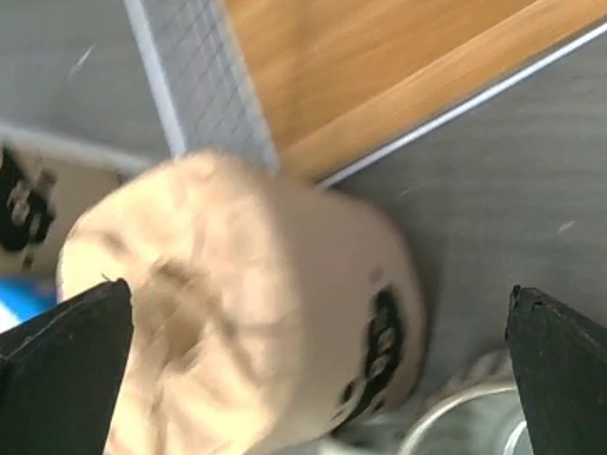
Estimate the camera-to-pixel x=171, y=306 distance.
about 22.1 cm

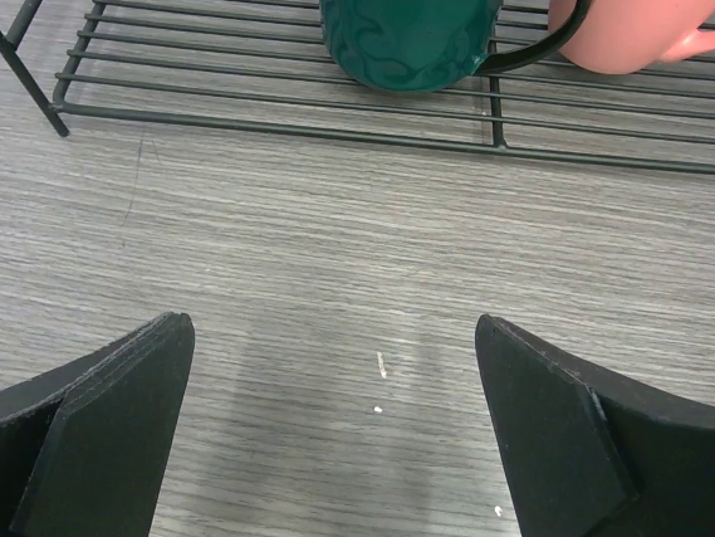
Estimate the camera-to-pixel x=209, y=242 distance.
about 21.8 cm

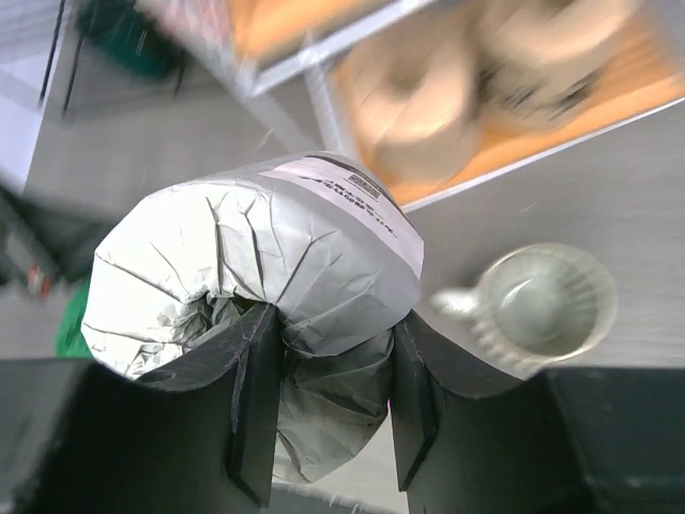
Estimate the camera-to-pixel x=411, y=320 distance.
about 11.6 cm

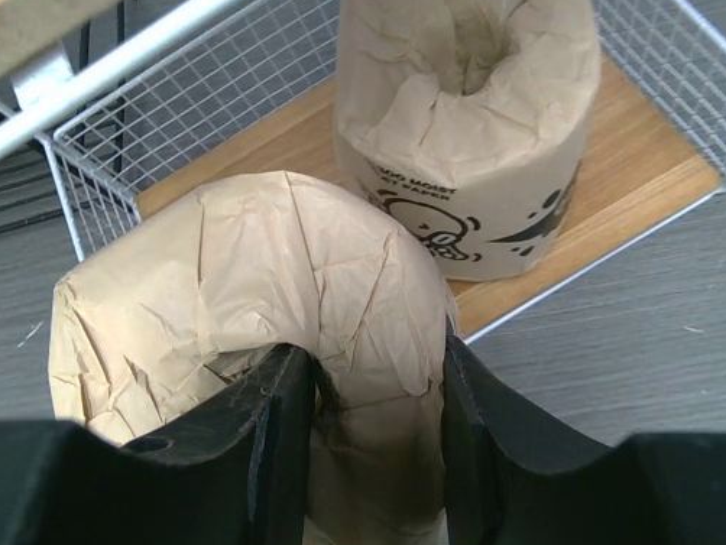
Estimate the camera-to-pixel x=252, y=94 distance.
about 39.0 cm

